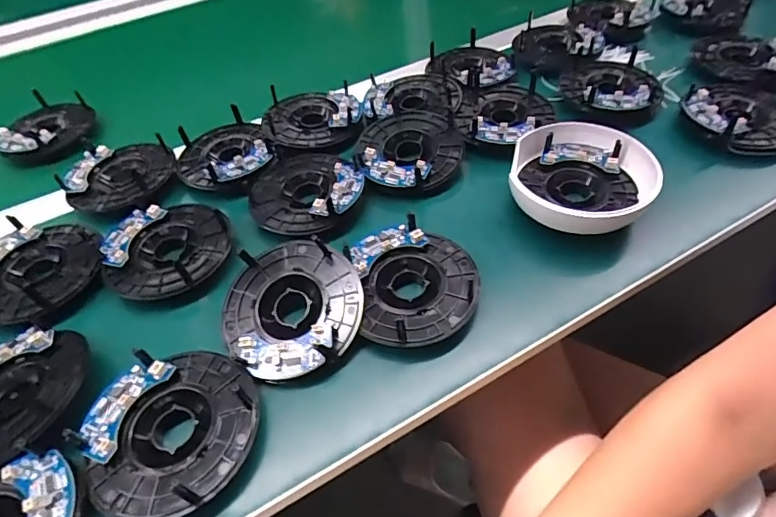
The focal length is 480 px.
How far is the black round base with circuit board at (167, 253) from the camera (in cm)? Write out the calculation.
Edge pixels: (101, 249), (233, 249)
True span ≈ 10.8 cm
Apparent span = 233 - 101 = 132 px
Depth = focal length · true span / apparent span = 480 · 10.8 / 132 = 39.3 cm
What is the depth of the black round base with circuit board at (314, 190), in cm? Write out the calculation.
Edge pixels: (248, 194), (362, 194)
True span ≈ 10.1 cm
Apparent span = 362 - 248 = 114 px
Depth = focal length · true span / apparent span = 480 · 10.1 / 114 = 42.5 cm
